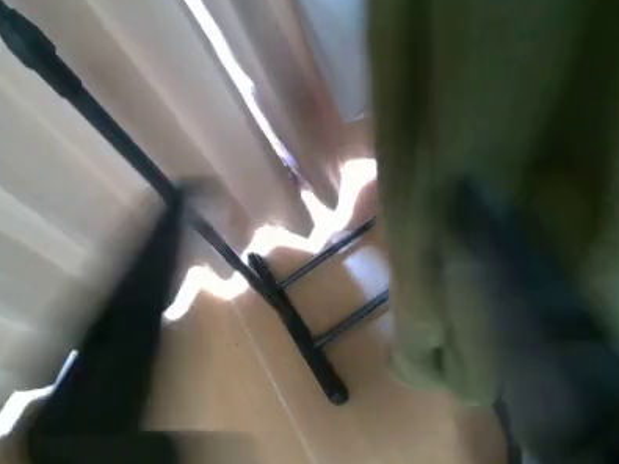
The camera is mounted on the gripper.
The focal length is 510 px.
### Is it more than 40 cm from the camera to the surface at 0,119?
yes

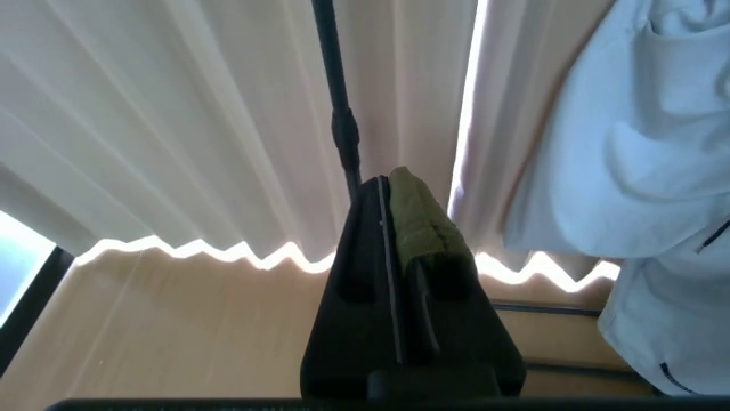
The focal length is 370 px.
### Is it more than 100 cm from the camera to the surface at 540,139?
no

